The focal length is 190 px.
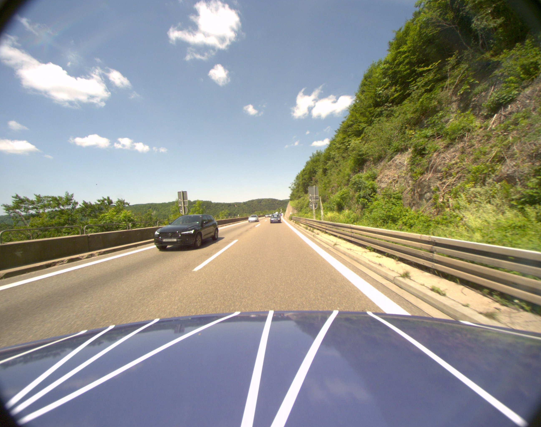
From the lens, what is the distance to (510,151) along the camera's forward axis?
6.01 m

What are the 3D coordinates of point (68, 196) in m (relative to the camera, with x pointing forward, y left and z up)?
(15.32, 16.11, 1.35)

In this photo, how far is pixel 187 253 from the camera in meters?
8.53

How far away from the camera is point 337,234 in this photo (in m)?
9.45

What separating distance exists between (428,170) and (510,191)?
201 inches

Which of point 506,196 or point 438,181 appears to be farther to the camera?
point 438,181

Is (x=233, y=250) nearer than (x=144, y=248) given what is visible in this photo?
Yes

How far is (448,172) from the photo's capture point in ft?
26.7

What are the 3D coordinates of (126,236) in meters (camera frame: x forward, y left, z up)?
(10.07, 7.56, -1.23)

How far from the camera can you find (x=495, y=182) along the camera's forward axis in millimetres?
5890

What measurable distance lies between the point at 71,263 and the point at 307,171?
52.3 m

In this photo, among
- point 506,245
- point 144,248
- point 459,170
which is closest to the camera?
point 506,245

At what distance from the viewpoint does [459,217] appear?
671cm

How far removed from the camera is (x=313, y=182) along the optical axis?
49680 millimetres

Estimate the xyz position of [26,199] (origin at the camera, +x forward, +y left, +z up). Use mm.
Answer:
(13323, 16899, 938)

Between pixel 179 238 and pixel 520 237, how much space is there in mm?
10470

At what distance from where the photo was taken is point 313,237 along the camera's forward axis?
468 inches

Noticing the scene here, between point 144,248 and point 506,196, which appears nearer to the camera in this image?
point 506,196

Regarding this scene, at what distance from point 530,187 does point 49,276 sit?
42.3 feet

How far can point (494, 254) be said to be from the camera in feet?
11.6

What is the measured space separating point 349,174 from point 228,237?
44.2 feet

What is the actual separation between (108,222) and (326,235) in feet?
50.3

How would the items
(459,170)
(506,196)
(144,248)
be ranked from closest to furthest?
1. (506,196)
2. (459,170)
3. (144,248)
